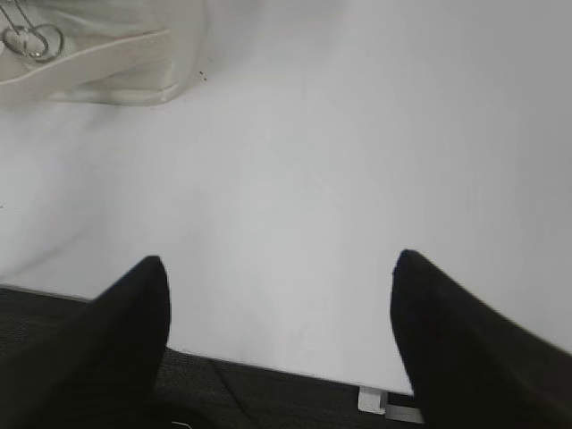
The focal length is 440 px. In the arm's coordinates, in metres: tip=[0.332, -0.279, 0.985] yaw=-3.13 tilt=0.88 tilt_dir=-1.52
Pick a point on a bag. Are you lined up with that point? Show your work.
Bag: at (90, 54)
Spot straight below the gripper: (291, 366)
Error right in the picture ≈ -0.139 m
Error up in the picture ≈ 0.205 m
Picture right, in the arm's axes = (cos(yaw), sin(yaw)) = (cos(-3.13), sin(-3.13)) = (-1.000, -0.012)
Picture up, in the arm's axes = (-sin(yaw), cos(yaw)) = (0.012, -1.000)
Move = error right × picture right + error up × picture up = -0.139 × (-1.000, -0.012) + 0.205 × (0.012, -1.000) = (0.141, -0.203) m
New position = tip + move = (0.332, -0.279) + (0.141, -0.203) = (0.473, -0.482) m
Distance to move = √(0.141² + (-0.203)²) = 0.247 m
Lined up (within 0.02 m)? 0.247 ≥ 0.02, so no
